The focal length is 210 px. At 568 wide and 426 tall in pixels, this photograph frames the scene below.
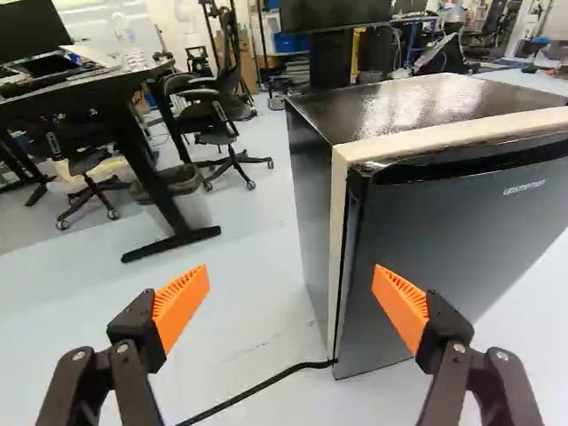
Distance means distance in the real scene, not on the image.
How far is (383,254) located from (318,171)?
0.540 feet

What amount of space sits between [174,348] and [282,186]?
109.2 cm

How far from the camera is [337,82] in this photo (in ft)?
11.130

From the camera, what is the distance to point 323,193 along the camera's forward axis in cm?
35.0

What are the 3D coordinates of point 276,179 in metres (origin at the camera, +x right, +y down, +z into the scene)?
(-0.129, -0.335, 1.587)

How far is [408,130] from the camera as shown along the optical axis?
0.281m

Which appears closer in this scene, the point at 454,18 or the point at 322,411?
the point at 322,411

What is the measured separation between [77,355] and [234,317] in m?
0.809

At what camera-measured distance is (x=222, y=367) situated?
0.706 meters

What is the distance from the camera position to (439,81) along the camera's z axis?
0.480 meters

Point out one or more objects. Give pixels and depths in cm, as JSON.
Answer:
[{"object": "bin", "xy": [189, 196], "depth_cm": 110.0}, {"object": "pale strip", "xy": [338, 222], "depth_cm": 31.7}, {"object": "wheeled chair", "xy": [218, 119], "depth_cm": 119.7}]

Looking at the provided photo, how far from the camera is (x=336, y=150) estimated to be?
25.8 cm

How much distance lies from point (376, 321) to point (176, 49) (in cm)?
454.0

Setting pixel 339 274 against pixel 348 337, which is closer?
pixel 339 274

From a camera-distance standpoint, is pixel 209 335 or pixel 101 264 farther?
pixel 101 264

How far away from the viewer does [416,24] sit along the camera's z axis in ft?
14.778

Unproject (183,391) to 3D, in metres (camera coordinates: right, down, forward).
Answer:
(-0.348, 0.527, 0.658)

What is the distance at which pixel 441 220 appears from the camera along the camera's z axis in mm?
278
